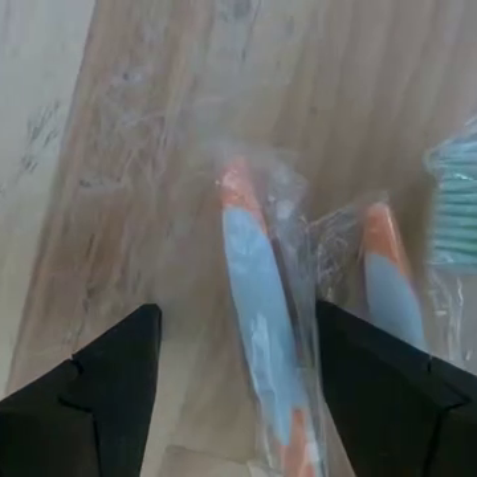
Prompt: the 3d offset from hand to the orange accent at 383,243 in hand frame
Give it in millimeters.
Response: 36 millimeters right; 20 millimeters up; 1 millimeter forward.

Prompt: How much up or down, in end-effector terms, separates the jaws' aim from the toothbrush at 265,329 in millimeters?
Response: 2 millimeters down.

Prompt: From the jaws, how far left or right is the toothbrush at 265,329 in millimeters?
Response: 8 millimeters right.

